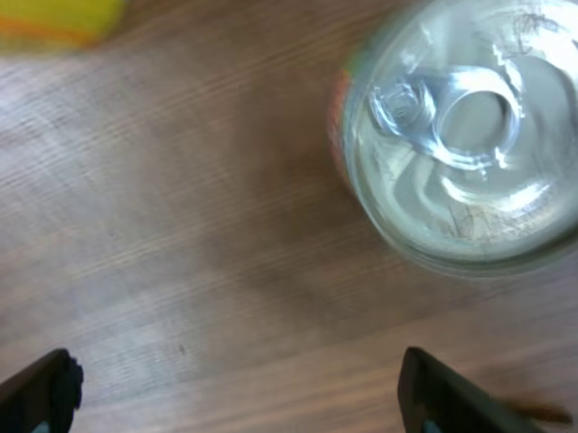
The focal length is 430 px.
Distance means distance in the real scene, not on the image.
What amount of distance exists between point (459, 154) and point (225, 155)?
6.8 cm

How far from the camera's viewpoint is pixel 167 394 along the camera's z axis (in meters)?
0.166

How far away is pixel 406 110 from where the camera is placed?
0.104m

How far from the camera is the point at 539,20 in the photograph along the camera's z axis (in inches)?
3.94

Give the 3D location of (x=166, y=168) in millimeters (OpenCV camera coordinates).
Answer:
(-41, -16, 137)

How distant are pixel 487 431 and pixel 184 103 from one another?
0.112 meters

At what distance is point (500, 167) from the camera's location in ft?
0.366

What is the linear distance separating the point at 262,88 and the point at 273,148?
0.019 meters

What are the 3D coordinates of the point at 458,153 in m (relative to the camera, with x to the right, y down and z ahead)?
(0.041, -0.015, 0.109)

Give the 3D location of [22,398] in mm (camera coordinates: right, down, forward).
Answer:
(-47, 32, 68)

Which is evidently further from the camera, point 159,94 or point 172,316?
point 172,316

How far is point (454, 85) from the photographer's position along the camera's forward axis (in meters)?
0.103

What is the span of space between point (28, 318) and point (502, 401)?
0.623 feet

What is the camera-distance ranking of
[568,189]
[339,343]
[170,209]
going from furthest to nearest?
[339,343] → [170,209] → [568,189]

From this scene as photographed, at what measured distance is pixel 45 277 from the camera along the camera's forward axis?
5.76 inches

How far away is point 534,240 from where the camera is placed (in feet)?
0.399

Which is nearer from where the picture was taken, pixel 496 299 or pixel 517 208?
pixel 517 208

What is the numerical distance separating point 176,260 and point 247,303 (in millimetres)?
30

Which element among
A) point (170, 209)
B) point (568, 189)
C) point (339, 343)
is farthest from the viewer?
point (339, 343)

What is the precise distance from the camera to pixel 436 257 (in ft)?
0.394

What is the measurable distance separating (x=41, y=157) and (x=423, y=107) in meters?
0.118

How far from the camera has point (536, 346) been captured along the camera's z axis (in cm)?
16.9

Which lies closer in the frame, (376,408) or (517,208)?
(517,208)
